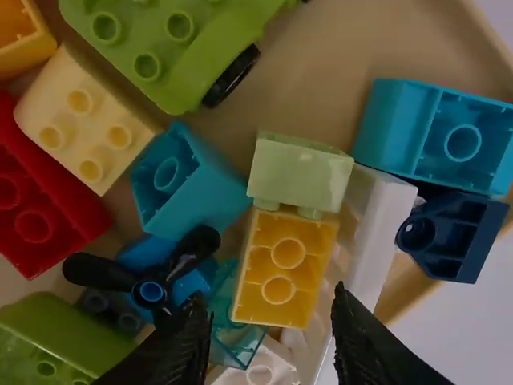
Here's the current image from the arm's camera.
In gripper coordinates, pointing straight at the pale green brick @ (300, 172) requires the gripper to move up.
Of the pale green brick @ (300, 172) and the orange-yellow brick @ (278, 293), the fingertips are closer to the orange-yellow brick.
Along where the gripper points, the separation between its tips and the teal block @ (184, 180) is 1.1 in.
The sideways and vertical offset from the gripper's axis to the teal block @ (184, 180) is 1.1 in to the left and 1.2 in up.
